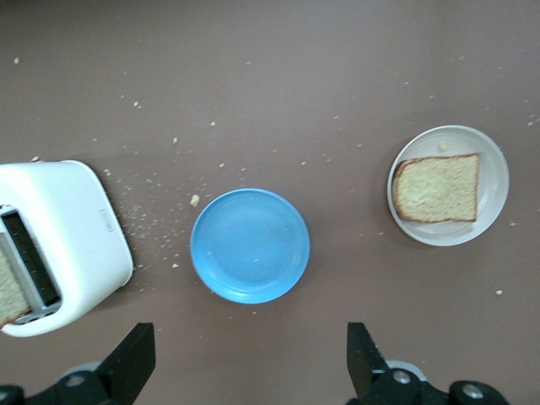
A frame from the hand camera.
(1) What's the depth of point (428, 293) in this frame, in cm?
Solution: 57.6
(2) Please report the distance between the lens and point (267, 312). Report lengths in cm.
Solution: 58.3
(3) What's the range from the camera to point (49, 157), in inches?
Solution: 21.5
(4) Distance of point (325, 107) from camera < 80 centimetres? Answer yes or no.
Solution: yes
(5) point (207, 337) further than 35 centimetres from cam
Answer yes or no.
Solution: yes
